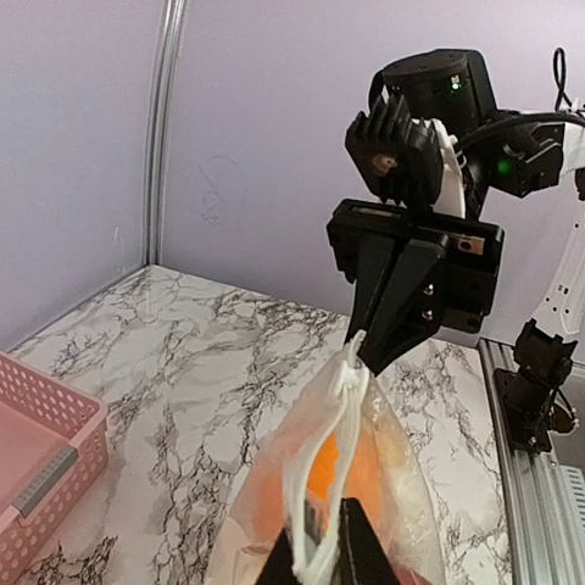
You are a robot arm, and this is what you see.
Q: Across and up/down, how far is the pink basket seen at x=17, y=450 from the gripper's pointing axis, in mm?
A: In the gripper's own frame, pointing the fingers straight at the pink basket seen at x=17, y=450 calls for a shift of 342 millimetres left and 209 millimetres down.
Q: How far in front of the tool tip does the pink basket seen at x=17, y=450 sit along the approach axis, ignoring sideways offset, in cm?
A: In the gripper's forward direction, the gap from the tips to the pink basket seen at x=17, y=450 measures 18.4 centimetres.
